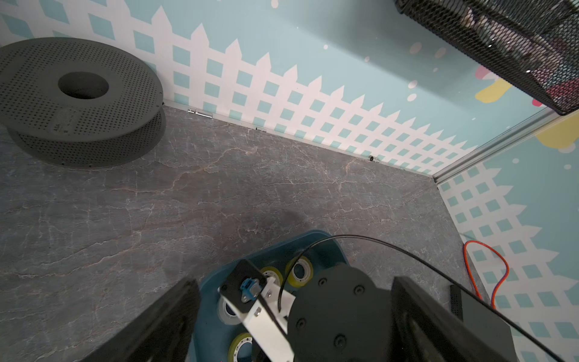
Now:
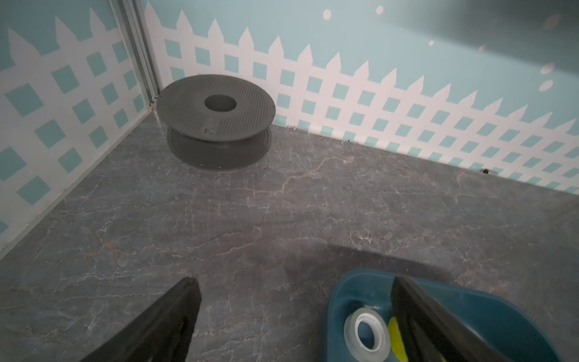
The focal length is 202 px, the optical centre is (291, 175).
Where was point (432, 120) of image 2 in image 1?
[331, 115]
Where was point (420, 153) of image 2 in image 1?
[323, 141]
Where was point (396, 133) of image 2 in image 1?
[302, 123]
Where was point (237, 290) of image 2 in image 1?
[107, 299]
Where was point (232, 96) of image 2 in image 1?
[102, 74]
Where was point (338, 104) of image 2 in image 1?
[243, 91]
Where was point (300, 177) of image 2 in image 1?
[195, 172]
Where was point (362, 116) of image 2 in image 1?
[269, 104]
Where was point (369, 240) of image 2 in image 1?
[255, 231]
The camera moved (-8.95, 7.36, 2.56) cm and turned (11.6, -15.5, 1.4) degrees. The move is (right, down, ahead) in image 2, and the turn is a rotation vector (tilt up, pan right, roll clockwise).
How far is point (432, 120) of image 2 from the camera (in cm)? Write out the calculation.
Match in image 1: (331, 115)
Lens distortion: small
With the camera's turn undone = (331, 115) rotated by (-11.6, 15.5, -1.4) degrees = (389, 153)
Parallax in x = 389 − 432 = -43 px
Pixels from centre = 389 − 291 = 98 px
Depth = (focal length × move right − pixels from centre × move ahead) / parallax = (202 × (-8.95) − 98 × 2.56) / (-43) = (-1807.9 − 250.88) / (-43) = -2058.78 / (-43) = 47.9 cm
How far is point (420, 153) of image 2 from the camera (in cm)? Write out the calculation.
Match in image 1: (323, 141)
Lens distortion: small
With the camera's turn undone = (323, 141) rotated by (-11.6, 15.5, -1.4) degrees = (382, 180)
Parallax in x = 382 − 420 = -38 px
Pixels from centre = 382 − 291 = 91 px
Depth = (focal length × move right − pixels from centre × move ahead) / parallax = (202 × (-8.95) − 91 × 2.56) / (-38) = (-1807.9 − 232.96) / (-38) = -2040.86 / (-38) = 53.7 cm
